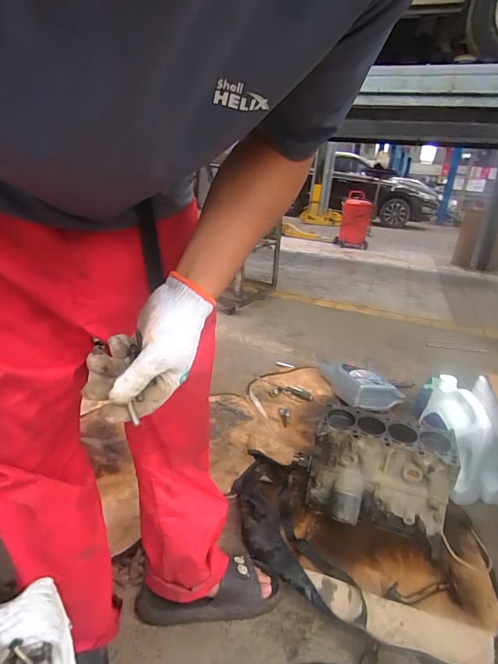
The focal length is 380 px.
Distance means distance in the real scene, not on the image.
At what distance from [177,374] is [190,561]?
1.471 feet

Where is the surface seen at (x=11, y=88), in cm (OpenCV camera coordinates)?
(-13.6, -13.9, 22.0)

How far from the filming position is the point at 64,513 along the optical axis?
0.558 metres

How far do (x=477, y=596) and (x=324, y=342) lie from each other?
1344mm

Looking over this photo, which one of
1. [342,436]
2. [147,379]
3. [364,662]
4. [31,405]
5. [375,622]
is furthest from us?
[342,436]

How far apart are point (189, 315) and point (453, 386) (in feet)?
3.368

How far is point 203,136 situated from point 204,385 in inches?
16.29

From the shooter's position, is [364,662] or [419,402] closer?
[364,662]

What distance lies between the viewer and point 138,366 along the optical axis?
39.3 centimetres

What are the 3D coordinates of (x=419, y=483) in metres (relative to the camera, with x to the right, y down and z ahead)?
(0.410, 0.364, 0.925)

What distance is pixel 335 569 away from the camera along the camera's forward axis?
0.814 m

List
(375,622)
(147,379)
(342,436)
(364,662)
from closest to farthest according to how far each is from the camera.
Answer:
(147,379) → (364,662) → (375,622) → (342,436)

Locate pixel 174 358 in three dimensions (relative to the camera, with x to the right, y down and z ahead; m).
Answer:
(-0.078, 0.028, 0.404)

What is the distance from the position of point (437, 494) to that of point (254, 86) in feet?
3.067

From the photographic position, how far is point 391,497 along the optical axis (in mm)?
954

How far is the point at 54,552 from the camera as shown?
1.784 feet

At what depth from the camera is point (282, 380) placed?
164.0 centimetres

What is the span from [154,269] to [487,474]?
1.095 m

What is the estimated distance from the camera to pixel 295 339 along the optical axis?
205.7 centimetres

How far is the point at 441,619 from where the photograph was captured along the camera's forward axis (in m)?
0.746

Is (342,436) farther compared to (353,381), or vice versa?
(353,381)

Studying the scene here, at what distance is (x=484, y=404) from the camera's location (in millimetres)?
1090
